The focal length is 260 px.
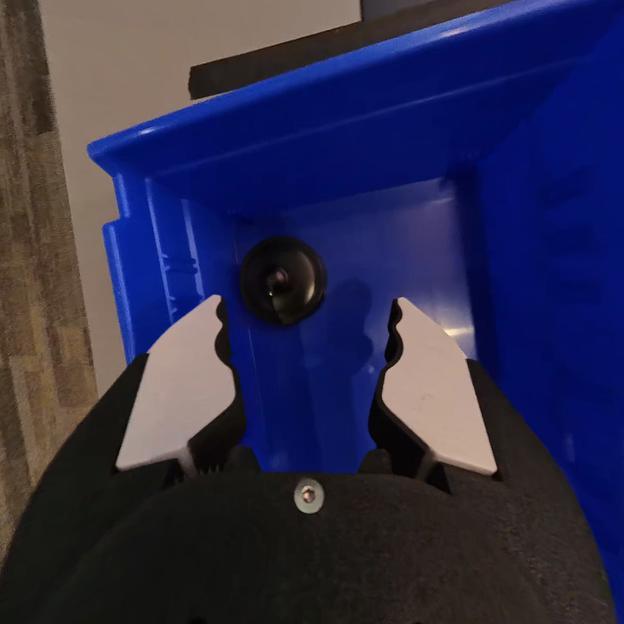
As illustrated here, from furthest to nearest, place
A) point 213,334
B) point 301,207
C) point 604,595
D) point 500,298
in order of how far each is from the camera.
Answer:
1. point 301,207
2. point 500,298
3. point 213,334
4. point 604,595

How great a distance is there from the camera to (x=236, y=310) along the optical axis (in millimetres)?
202

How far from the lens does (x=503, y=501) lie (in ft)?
0.173

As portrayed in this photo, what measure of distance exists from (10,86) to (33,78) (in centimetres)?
13.1

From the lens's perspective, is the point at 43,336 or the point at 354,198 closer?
the point at 354,198

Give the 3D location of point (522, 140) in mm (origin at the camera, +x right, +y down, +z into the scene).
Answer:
(109, -89, 136)

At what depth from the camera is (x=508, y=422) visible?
6.8cm

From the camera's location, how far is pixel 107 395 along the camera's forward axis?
2.83 inches

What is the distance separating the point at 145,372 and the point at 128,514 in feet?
0.130

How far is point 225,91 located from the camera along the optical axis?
0.675 feet

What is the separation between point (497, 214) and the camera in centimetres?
16.3

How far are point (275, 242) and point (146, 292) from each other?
90 millimetres

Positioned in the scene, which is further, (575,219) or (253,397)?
(253,397)

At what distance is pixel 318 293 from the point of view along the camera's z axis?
188 mm

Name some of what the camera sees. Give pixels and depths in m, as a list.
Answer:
- black lid (284, 280): 0.175 m
- blue bin (338, 141): 0.132 m

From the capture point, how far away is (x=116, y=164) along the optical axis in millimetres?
123

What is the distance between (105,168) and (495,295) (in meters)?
0.235

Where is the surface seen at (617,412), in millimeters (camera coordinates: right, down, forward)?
(126, 42, 108)
